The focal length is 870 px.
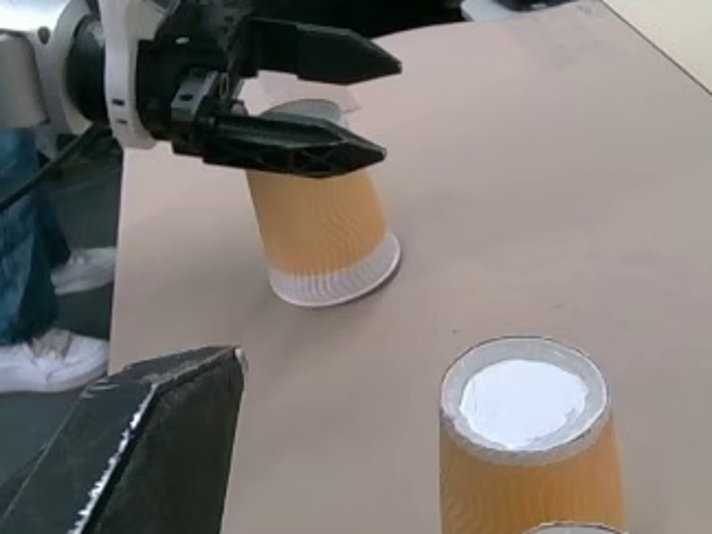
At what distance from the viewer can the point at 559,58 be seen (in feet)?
2.107

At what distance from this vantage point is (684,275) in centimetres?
41.5

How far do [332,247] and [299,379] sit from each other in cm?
6.5

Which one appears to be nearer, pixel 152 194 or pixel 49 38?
pixel 49 38

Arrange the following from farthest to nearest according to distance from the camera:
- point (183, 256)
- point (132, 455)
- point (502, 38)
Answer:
1. point (502, 38)
2. point (183, 256)
3. point (132, 455)

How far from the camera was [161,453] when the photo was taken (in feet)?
0.244

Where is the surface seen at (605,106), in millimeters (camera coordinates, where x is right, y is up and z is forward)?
(166, 106, 571)

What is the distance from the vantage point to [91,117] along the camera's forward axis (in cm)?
39.2

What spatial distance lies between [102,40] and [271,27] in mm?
77

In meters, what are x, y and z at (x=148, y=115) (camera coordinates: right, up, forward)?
(-0.084, 0.062, 0.372)

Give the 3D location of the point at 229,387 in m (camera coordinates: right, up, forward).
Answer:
(-0.014, -0.014, 0.100)

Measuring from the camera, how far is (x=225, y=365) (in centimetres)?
10.0

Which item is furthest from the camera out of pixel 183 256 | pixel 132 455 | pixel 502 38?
pixel 502 38

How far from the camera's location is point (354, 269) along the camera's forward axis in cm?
42.4

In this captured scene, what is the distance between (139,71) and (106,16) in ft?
0.077

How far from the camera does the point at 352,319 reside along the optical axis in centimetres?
42.6

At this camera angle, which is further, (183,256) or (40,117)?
(183,256)

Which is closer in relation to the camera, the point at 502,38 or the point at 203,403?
the point at 203,403

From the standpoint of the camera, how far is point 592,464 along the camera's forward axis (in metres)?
0.234

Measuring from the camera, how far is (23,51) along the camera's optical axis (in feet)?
1.233

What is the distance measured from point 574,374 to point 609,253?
202 mm

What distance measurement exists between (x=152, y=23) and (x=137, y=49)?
0.013 m

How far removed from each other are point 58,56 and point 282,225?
0.386 feet
